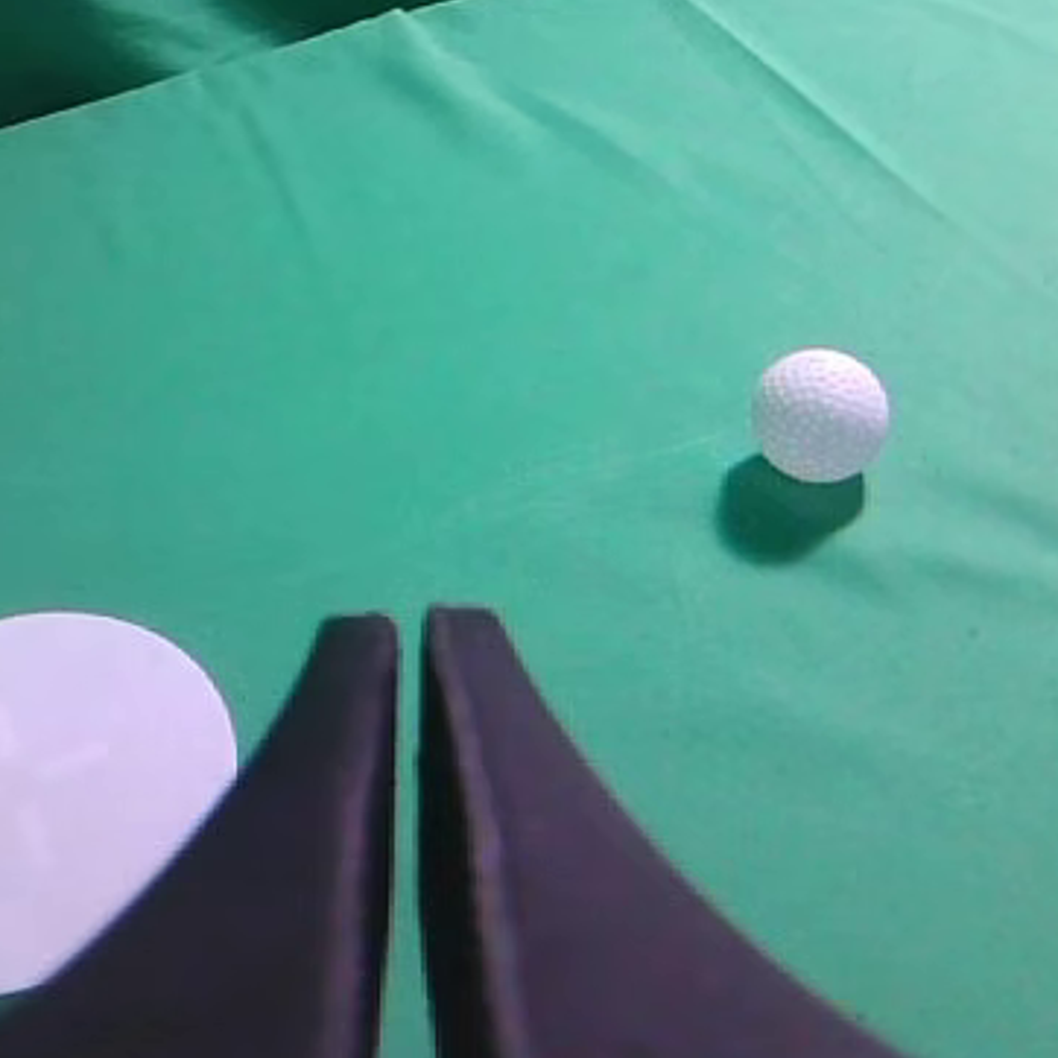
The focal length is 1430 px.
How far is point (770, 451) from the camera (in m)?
0.441
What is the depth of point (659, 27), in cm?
68.9
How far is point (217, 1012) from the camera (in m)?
0.066
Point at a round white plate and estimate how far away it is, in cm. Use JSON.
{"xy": [21, 773], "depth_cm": 39.3}
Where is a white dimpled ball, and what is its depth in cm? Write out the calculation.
Pixel: (819, 407)
Edges: (755, 415), (889, 415)
Size in pixels = 889 - 755 = 134 px
Physical size ~ 3.8 cm
Depth = focal length * physical size / size in pixels = 1430 * 3.8 / 134 = 40.6 cm
